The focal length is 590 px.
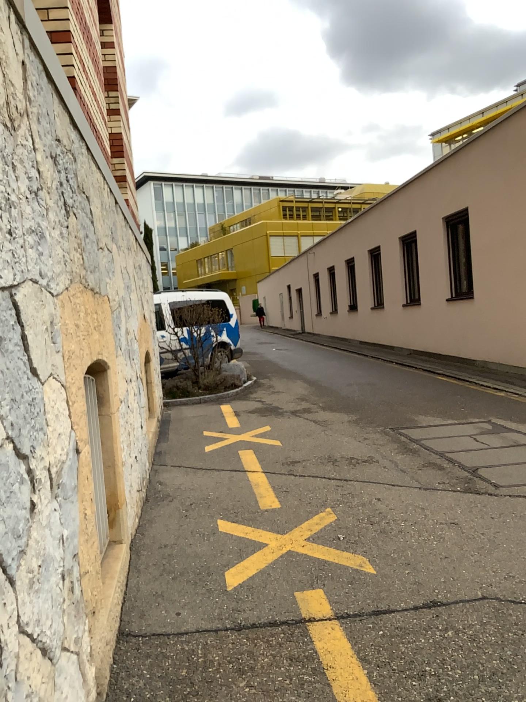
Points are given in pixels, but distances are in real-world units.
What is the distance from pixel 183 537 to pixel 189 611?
2.91ft

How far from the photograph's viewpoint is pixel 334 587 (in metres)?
2.95

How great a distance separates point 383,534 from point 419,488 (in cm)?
94

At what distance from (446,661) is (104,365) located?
2.10 m

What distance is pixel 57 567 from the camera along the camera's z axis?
1.70 m

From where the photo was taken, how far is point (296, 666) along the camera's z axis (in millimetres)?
2332

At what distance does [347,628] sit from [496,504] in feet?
6.08

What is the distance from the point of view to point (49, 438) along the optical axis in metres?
1.78

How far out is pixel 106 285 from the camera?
3445mm

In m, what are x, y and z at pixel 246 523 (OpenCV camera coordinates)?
(-0.10, 1.19, 3.87)

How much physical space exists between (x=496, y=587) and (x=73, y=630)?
2047 mm

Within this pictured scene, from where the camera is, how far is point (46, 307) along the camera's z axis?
5.77 feet

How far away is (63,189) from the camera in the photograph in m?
2.26

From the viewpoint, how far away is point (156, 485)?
15.6ft

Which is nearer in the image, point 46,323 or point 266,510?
point 46,323

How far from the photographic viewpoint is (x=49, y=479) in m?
1.74

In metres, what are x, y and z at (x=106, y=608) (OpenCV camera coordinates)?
(-0.59, 1.01, 2.23)

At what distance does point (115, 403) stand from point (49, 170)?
1.55 meters

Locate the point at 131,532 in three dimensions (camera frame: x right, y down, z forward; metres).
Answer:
(-0.83, 1.20, 3.72)
